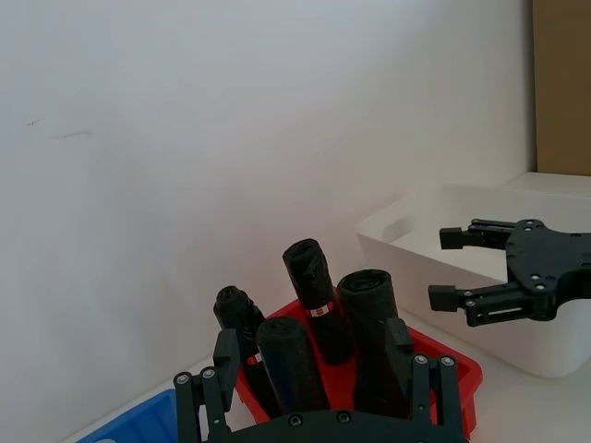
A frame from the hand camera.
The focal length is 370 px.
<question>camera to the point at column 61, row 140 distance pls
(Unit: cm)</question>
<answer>The depth is 40.7 cm.</answer>
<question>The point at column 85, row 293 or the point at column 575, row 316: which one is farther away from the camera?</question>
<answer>I'd go with the point at column 85, row 293.</answer>
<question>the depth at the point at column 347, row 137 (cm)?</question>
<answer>The point at column 347, row 137 sits about 59.7 cm away.</answer>
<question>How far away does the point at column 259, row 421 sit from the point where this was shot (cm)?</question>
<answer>Around 33.0 cm.</answer>
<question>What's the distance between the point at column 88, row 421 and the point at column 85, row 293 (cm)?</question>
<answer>It comes to 17.3 cm.</answer>
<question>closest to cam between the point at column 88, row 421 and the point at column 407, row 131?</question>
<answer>It's the point at column 88, row 421.</answer>
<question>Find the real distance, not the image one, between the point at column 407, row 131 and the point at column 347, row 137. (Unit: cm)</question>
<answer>Approximately 13.4 cm.</answer>
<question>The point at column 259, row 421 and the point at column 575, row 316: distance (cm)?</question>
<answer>About 29.5 cm apart.</answer>
